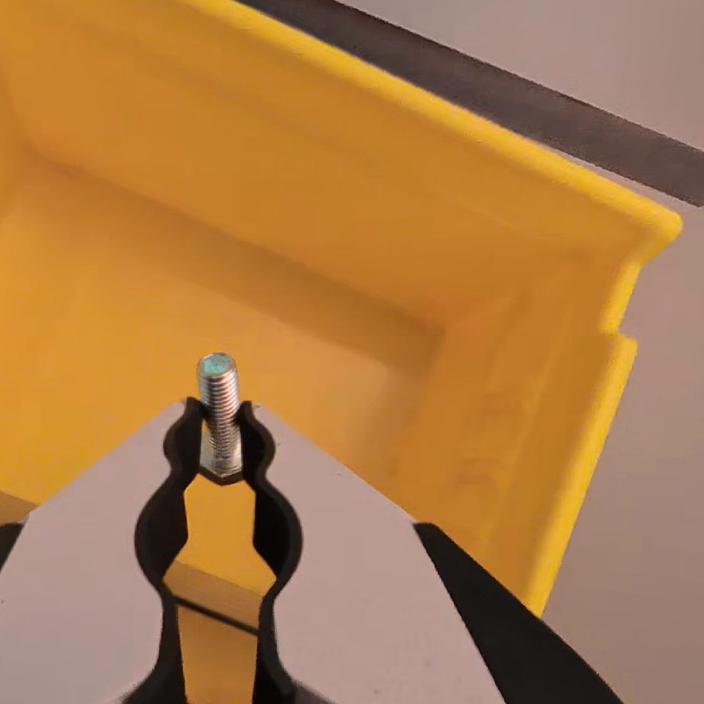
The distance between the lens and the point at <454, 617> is 7.8 cm.
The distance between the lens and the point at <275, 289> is 26.1 cm.
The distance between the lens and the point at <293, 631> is 7.1 cm.
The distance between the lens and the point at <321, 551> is 8.6 cm.
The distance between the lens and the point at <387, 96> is 17.5 cm.
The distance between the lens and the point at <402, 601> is 7.8 cm.
